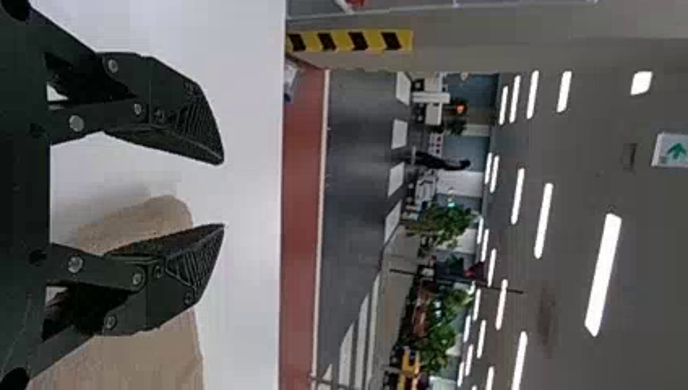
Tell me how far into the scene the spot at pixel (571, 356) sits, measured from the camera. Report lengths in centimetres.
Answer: 404.1
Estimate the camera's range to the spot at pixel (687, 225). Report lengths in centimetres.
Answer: 242.9
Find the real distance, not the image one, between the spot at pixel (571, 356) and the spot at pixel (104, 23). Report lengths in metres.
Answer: 5.136
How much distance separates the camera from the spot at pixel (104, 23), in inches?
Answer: 10.2
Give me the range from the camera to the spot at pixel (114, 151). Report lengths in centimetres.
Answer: 28.0
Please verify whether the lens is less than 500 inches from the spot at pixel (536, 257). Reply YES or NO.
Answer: YES
